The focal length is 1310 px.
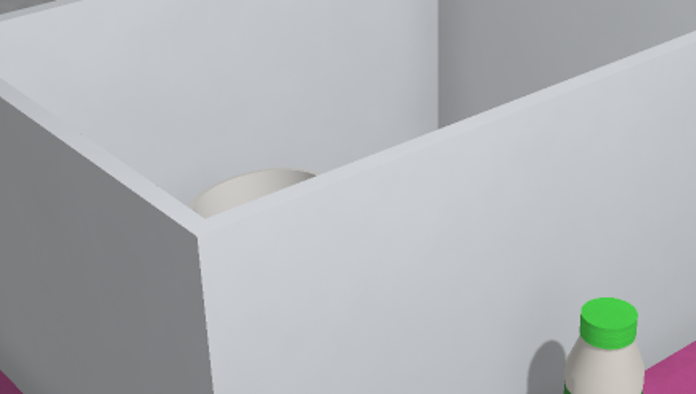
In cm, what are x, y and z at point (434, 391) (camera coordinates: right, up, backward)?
(4.6, -10.4, -69.5)

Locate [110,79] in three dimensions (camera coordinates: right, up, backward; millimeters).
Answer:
(-151, 75, -842)

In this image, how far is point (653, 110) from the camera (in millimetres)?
725

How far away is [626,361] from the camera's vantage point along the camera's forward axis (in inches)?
26.79

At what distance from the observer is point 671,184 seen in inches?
30.06

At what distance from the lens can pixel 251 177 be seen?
0.751m

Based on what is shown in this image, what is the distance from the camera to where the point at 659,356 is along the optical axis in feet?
2.718

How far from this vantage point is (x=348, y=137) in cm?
99.0

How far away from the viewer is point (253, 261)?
57.9cm

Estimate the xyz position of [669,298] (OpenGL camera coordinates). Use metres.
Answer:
(0.202, -0.064, -0.810)

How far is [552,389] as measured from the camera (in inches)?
30.11

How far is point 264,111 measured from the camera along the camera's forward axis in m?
0.930
